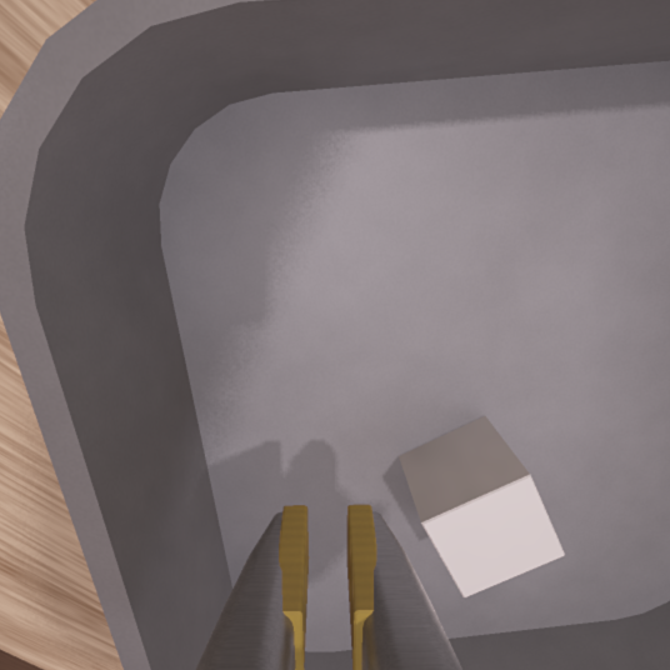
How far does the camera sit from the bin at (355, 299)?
It's about 6.4 inches away.
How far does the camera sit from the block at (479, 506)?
It's about 5.9 inches away.
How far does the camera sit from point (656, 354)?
It's about 7.0 inches away.
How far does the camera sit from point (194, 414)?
It's about 6.8 inches away.
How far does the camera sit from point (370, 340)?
It's about 6.7 inches away.
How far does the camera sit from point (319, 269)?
It's about 6.2 inches away.
